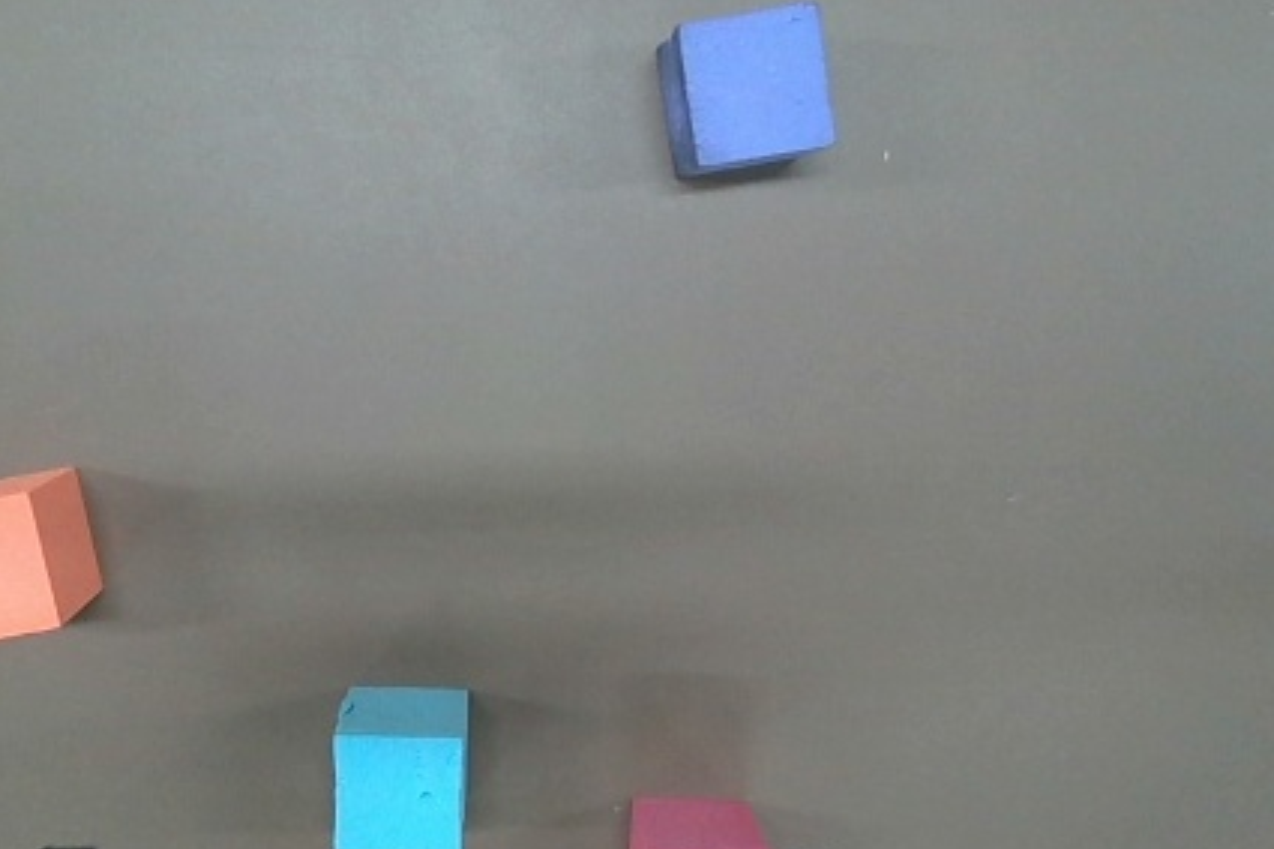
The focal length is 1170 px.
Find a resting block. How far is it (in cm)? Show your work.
Pixel: (403, 736)
Edges: (337, 772), (466, 772)
Size in pixels = 466 - 337 = 129 px
Actual size ≈ 5.7 cm
Depth = focal length * actual size / size in pixels = 1170 * 5.7 / 129 = 51.7 cm
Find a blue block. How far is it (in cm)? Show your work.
Pixel: (741, 76)
Edges: (667, 103), (829, 76)
Size in pixels = sqrt((829 - 667)^2 + (103 - 76)^2) = 164 px
Actual size ≈ 6.8 cm
Depth = focal length * actual size / size in pixels = 1170 * 6.8 / 164 = 48.5 cm
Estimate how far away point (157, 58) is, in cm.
52.3
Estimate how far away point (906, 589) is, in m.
0.576
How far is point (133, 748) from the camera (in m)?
0.578
